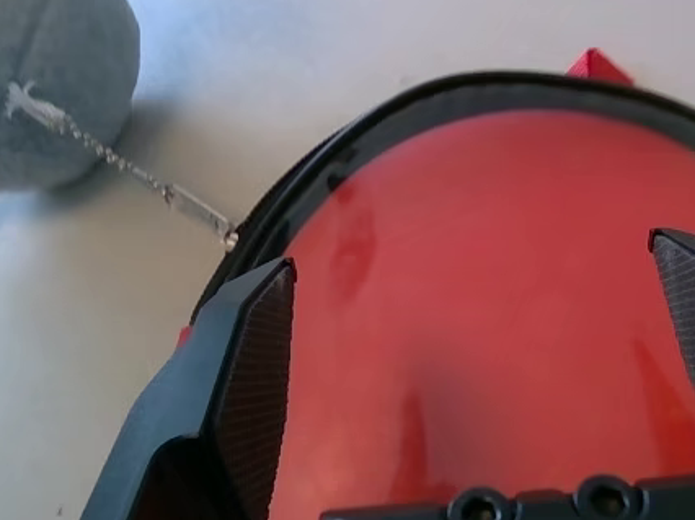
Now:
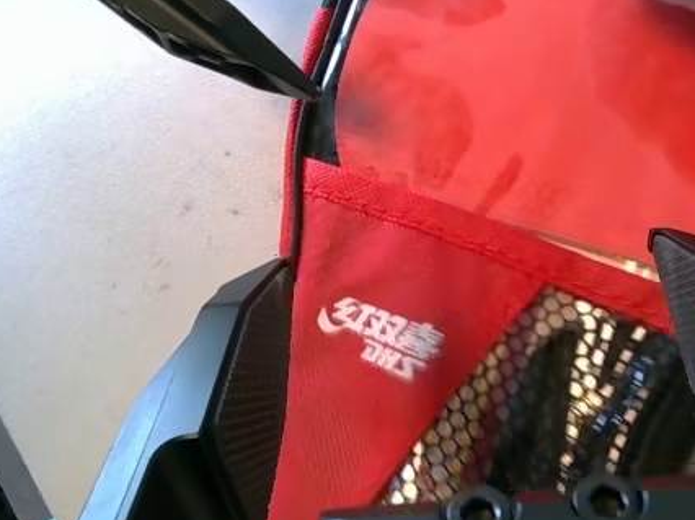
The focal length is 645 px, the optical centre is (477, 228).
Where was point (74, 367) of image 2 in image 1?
out of view
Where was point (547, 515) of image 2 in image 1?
on the gripper
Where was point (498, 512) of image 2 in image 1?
on the gripper
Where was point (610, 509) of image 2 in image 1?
on the gripper
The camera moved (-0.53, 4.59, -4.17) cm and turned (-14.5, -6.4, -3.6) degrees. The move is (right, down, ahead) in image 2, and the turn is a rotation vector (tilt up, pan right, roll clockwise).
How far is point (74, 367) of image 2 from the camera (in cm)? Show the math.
In image 1: out of view, so can't triangulate
Estimated depth ≈ 22.4 cm
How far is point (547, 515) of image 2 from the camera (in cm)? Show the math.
In image 1: it moves with the camera, so can't triangulate
Estimated depth ≈ 6.4 cm
